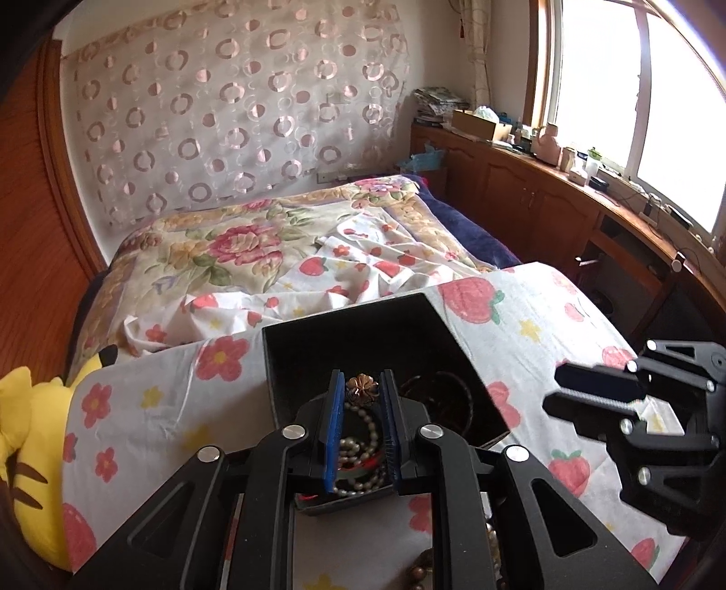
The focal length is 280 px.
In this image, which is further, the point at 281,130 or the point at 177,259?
the point at 281,130

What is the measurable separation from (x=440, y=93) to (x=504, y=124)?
68.6 centimetres

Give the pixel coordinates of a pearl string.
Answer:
[355, 446]

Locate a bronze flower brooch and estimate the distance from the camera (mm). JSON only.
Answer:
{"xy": [362, 388], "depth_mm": 127}

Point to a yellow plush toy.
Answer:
[23,436]

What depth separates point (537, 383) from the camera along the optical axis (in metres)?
0.220

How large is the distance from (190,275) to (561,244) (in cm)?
154.9

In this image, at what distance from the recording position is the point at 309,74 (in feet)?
4.218

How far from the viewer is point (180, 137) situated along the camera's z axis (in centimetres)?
121.7

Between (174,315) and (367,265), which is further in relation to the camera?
(367,265)

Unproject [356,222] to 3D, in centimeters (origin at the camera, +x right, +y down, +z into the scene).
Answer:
(-2.1, -31.5, 98.3)

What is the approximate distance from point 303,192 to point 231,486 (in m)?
2.059

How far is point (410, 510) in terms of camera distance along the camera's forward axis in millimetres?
152

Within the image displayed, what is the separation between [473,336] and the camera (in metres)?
0.263

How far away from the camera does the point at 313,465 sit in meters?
0.069

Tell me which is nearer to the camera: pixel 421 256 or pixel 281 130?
pixel 421 256

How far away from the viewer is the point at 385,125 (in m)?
1.699

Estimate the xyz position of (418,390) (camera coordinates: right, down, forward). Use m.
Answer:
(0.041, 0.059, 0.196)

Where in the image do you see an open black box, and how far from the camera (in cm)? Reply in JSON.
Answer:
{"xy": [359, 336], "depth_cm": 21.9}

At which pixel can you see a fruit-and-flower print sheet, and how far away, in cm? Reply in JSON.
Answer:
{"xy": [150, 409], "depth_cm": 19.0}

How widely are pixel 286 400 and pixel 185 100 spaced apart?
6.195 feet

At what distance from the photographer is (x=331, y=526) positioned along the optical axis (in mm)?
143
